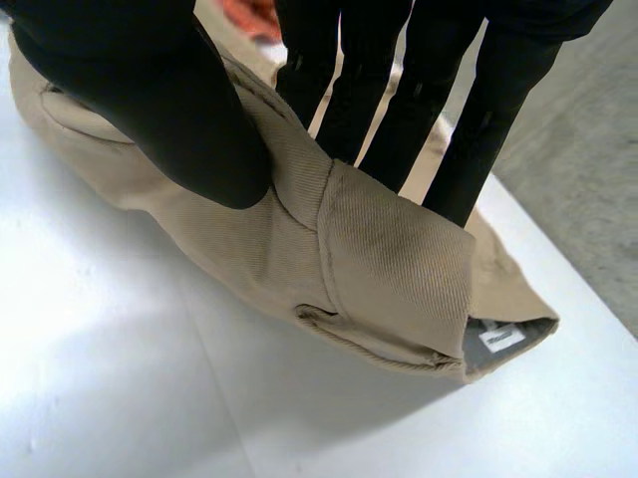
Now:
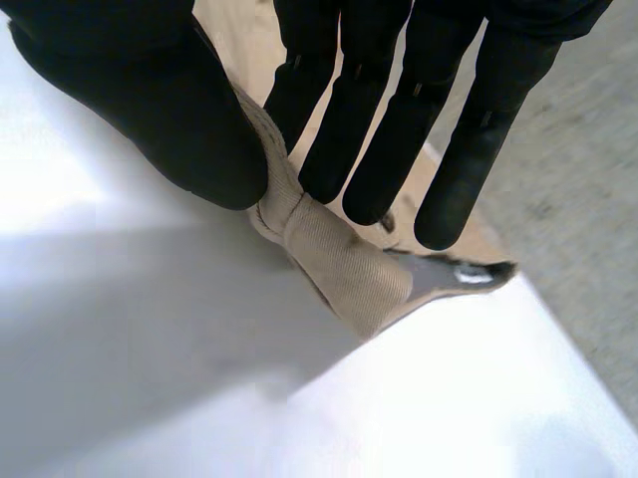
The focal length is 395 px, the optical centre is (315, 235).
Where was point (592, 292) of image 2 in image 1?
out of view
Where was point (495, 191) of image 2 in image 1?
[579, 230]
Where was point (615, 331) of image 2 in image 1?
out of view
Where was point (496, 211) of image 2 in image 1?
[581, 251]
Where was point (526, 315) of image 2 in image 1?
[622, 369]
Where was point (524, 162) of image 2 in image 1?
[609, 200]
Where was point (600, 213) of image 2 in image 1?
out of view
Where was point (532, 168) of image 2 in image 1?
[619, 206]
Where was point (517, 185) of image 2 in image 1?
[603, 224]
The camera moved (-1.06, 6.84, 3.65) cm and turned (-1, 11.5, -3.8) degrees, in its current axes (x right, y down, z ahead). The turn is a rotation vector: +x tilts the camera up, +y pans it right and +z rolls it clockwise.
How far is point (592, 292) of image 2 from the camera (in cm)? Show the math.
Same point in image 1: out of view, so can't triangulate
Estimated depth ≈ 51.3 cm
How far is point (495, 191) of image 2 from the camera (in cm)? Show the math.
Same point in image 1: (579, 230)
Lens distortion: small
With the camera's turn undone = (579, 230) rotated by (1, -11.5, 3.8) degrees = (477, 237)
Shift in y = 237 - 191 = 46 px
Pixels from centre = 237 - 235 = 2 px
Depth = (focal length * move down - pixels from centre * move ahead) / shift = (395 * 6.84 - 2 * 3.65) / 46 = (2701.8 - 7.3) / 46 = 2694.5 / 46 = 58.6 cm
